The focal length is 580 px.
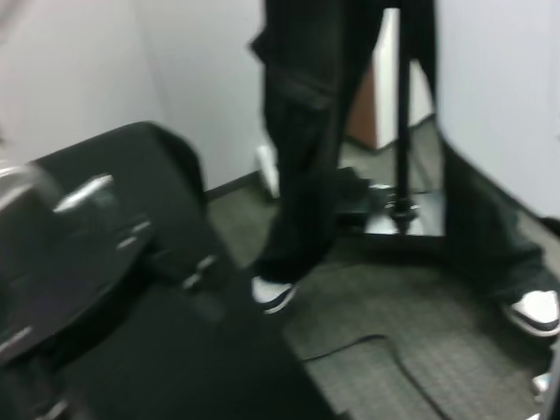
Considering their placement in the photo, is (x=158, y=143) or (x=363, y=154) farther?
(x=363, y=154)

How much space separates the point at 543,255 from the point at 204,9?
2.883 feet

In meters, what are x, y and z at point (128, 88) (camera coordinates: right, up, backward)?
(-0.341, 0.273, -1.311)

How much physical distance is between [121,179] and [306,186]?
44.6 cm

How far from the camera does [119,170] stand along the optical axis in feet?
2.342

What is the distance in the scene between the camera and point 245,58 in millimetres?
1437

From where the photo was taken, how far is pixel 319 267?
141.8 cm

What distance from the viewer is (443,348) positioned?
1202mm

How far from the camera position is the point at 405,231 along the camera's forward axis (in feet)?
4.458

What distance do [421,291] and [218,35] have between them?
29.44 inches

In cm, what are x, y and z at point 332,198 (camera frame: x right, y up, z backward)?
(10.0, 2.1, -112.0)

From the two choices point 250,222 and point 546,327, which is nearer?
point 546,327

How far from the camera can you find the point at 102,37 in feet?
3.996

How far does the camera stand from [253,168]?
165.5 centimetres

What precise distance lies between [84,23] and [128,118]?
0.240 meters

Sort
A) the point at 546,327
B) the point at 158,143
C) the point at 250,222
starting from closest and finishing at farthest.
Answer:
the point at 158,143 < the point at 546,327 < the point at 250,222

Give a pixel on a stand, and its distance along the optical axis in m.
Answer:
[403, 126], 1.235 m

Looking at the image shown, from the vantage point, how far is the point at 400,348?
121.9 cm
